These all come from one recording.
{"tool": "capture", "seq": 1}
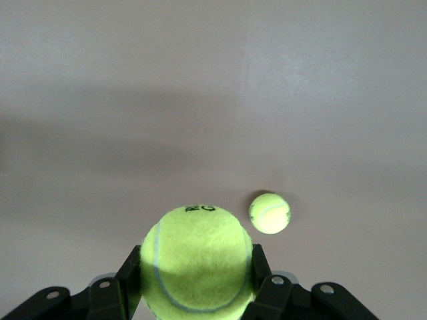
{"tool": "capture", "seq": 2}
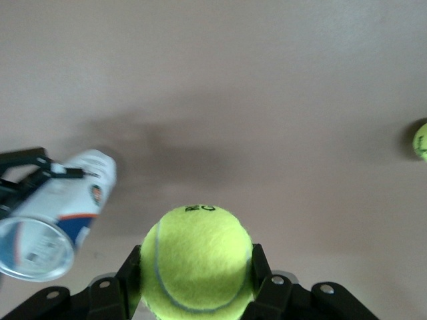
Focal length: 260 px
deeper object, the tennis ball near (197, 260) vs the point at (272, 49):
The point at (272, 49).
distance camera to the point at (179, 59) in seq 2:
16.1 inches.
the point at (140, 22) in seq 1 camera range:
15.8 inches.
